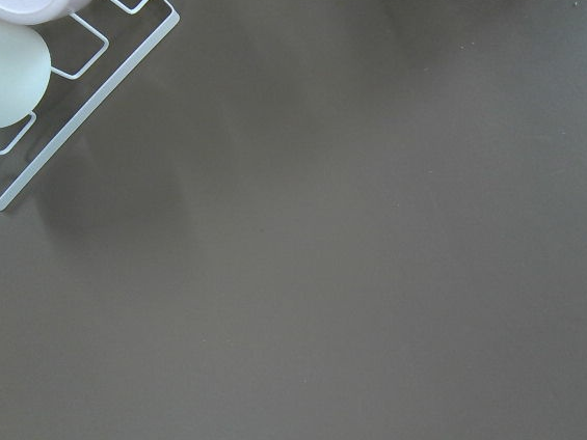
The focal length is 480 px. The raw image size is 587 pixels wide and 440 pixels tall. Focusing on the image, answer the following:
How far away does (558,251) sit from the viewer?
361 mm

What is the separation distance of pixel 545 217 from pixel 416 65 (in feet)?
0.493

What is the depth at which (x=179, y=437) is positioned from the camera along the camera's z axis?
0.386 meters

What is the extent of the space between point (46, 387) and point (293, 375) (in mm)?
207

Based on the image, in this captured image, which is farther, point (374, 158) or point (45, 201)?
point (45, 201)

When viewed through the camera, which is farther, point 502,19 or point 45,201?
point 45,201

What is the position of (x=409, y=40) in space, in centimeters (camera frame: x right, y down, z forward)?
(9.1, -14.0, 37.6)

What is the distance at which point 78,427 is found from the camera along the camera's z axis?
0.395 m

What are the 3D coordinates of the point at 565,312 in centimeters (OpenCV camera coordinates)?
(20.0, 6.8, 36.0)

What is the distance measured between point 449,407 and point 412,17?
0.300 meters

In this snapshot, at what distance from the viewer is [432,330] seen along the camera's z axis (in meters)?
0.369

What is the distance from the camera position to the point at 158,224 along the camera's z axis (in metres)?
0.393

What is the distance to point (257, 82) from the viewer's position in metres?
0.387

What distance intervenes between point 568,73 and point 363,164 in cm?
16.7

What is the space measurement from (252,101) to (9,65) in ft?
0.562

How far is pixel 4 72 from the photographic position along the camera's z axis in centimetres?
29.3

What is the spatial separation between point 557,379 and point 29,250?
16.84 inches

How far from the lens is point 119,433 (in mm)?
391

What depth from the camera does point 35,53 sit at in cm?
30.3

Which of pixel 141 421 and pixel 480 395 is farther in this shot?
pixel 141 421

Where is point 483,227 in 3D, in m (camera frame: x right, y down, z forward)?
(0.143, 0.006, 0.367)
